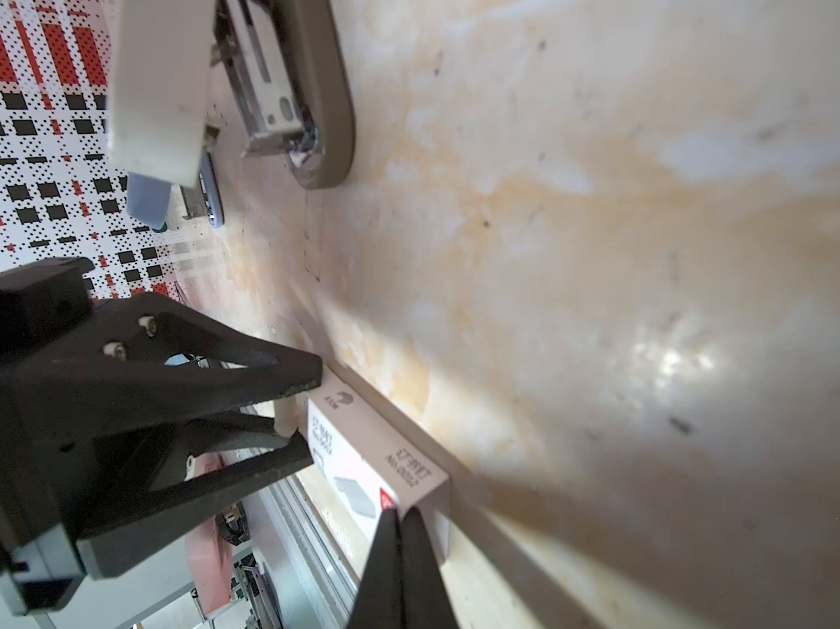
Operator: would the grey-beige stapler at pixel 293,84 travel farther from the camera or closer to it on its way to the light-blue stapler at pixel 147,198?
Robot: Farther.
Operator: As the image shows it, is the grey-beige stapler at pixel 293,84 left or right of the light-blue stapler at pixel 147,198?
Robot: Right.
